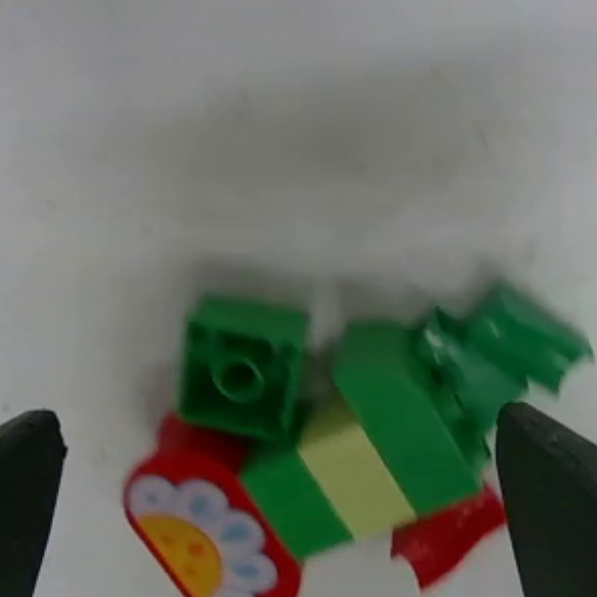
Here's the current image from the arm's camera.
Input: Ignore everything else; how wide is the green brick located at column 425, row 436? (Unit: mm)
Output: about 24 millimeters
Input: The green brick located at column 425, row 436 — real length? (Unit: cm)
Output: about 5.5 centimeters
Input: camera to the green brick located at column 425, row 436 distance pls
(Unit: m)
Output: about 0.202 meters
